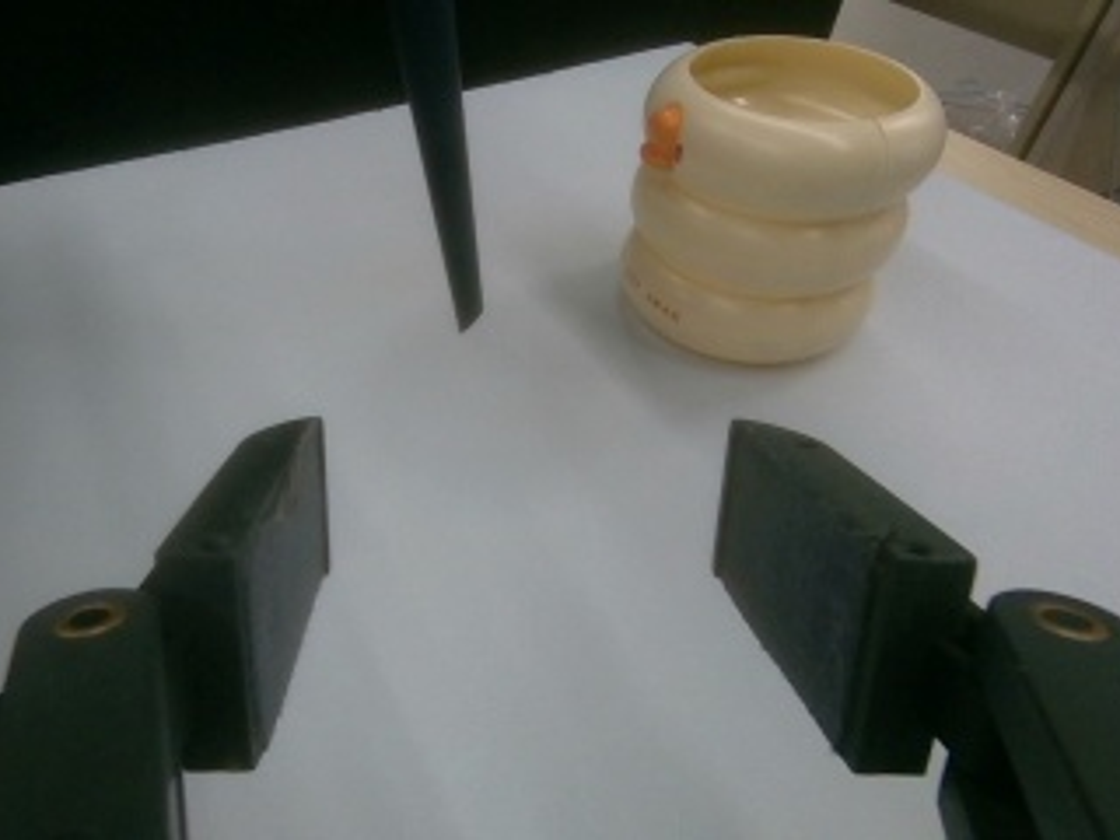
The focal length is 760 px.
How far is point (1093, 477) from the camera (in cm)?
26.7
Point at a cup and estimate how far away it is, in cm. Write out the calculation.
Position in the image: (771, 173)
Opposite edges: (633, 177), (903, 220)
Size in the image = √((903 - 633)² + (220 - 177)²) = 273 px
Actual size ≈ 9.6 cm
Distance = focal length × actual size / size in the image = 760 × 9.6 / 273 = 26.7 cm
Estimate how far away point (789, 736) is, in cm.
20.4
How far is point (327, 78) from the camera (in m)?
0.80
